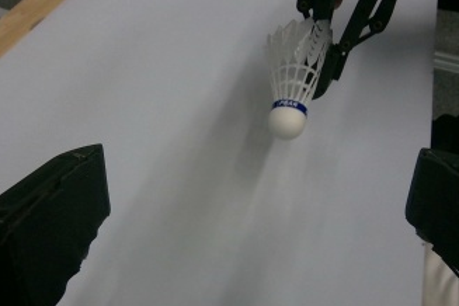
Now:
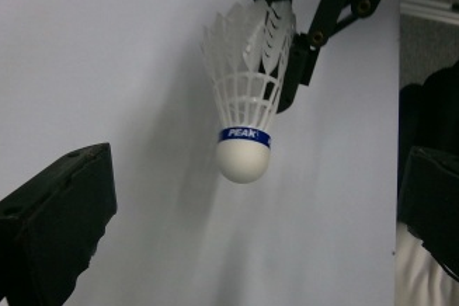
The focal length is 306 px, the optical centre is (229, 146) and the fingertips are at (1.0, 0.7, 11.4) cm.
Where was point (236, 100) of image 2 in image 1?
[286, 82]
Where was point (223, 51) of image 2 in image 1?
[281, 51]
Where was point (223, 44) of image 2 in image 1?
[281, 46]
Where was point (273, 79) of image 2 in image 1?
[312, 70]
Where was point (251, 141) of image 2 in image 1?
[294, 109]
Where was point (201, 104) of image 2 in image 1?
[256, 100]
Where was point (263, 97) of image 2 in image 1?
[305, 81]
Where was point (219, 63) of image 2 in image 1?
[277, 59]
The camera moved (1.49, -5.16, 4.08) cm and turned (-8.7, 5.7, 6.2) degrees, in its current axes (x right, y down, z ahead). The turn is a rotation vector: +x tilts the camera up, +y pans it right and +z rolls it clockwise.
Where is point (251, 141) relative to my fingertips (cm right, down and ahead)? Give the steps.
Match in image 1: (294, 109)
Lens distortion: small
With the camera's turn undone = (294, 109) rotated by (8.7, -5.7, -6.2) degrees = (257, 56)
Parallax in y = 56 - 141 = -85 px
Pixels from centre = 56 - 146 = -90 px
Depth = (focal length × move down - pixels from centre × move ahead) / parallax = (306 × (-5.16) - (-90) × 4.08) / (-85) = (-1578.96 - (-367.2)) / (-85) = -1211.76 / (-85) = 14.3 cm
Right of the camera = (x - centre x) × depth / focal length = (251 - 229) × 14.3 / 306 = 1.0 cm
Down from the camera = (y - centre y) × depth / focal length = (141 - 146) × 14.3 / 306 = -0.2 cm
Offset = (right, down, depth) - fingertips = (1.0, -0.2, 14.3) - (1.0, 0.7, 11.4) = (0.0, -0.9, 2.9) cm
Would the fingertips close on that exact spot? no
